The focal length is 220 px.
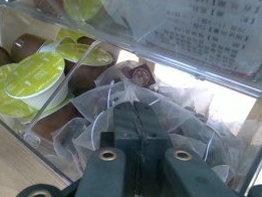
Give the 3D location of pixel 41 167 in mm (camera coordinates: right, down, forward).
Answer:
(-90, 70, 211)

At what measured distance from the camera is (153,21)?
0.111m

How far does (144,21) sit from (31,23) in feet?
0.580

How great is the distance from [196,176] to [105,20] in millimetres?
121

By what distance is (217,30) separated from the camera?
90mm

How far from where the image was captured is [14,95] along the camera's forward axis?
0.159 meters

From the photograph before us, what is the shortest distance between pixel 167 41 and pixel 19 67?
0.433 ft

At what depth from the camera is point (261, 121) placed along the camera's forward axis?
20.5 cm

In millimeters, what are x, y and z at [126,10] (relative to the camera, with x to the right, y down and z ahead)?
(-3, -49, 123)

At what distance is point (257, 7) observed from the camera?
0.243ft

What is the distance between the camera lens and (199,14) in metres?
0.089

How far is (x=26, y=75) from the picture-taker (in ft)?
0.566

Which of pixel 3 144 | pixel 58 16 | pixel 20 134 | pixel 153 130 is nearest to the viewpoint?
pixel 153 130

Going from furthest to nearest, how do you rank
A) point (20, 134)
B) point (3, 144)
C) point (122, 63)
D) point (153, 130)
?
point (3, 144)
point (122, 63)
point (20, 134)
point (153, 130)

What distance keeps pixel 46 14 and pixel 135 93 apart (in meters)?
0.102

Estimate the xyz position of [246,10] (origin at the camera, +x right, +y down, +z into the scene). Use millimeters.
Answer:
(38, -29, 77)

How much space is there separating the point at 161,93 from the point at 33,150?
4.26 inches

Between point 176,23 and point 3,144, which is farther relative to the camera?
point 3,144

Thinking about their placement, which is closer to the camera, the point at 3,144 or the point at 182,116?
the point at 182,116

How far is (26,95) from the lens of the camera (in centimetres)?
15.7

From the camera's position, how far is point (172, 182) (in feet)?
0.211

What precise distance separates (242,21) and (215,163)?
0.106m

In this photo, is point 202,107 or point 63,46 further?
point 63,46
